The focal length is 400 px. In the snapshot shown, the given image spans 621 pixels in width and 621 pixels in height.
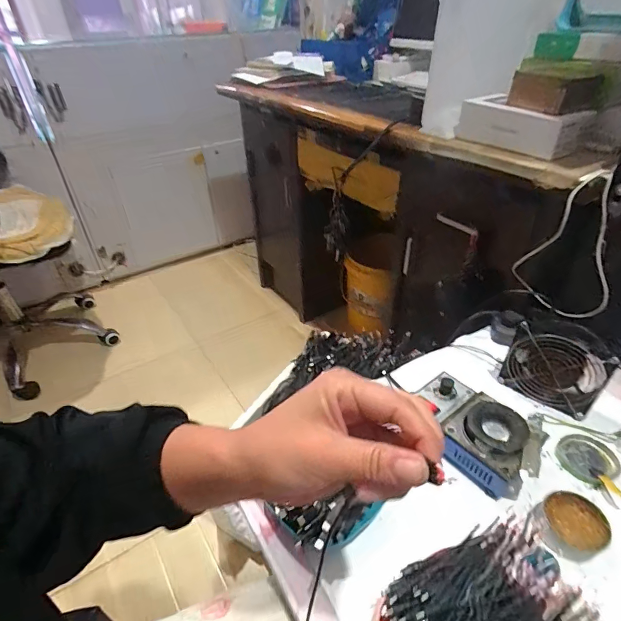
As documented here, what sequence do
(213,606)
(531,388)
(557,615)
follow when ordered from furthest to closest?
(531,388)
(213,606)
(557,615)

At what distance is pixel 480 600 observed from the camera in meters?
0.331

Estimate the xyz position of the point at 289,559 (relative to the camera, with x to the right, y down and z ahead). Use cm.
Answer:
(-2.2, 25.5, 40.3)

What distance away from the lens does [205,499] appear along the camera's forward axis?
277 millimetres

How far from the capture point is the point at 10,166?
1391 millimetres

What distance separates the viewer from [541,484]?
0.462 meters

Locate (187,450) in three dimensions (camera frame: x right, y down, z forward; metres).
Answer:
(-0.082, 0.094, 0.265)

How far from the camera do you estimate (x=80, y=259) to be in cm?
157.2

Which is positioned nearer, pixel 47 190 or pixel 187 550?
pixel 187 550

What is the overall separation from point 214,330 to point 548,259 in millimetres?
1159

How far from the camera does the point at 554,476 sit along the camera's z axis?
473mm

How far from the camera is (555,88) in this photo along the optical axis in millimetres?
594

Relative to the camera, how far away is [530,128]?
24.39 inches

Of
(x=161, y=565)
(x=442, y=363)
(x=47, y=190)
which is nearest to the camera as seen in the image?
(x=442, y=363)

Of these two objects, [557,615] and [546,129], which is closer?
[557,615]

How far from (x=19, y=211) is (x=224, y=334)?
756 mm

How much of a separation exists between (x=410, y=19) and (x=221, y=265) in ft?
3.815

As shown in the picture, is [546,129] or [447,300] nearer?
[546,129]

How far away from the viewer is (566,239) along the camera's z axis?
2.091 feet

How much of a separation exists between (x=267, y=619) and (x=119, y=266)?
5.102 feet

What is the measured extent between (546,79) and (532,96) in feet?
0.083

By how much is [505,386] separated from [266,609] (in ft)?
1.413

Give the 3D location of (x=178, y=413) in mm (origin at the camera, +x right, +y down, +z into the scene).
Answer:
(-107, 84, 323)
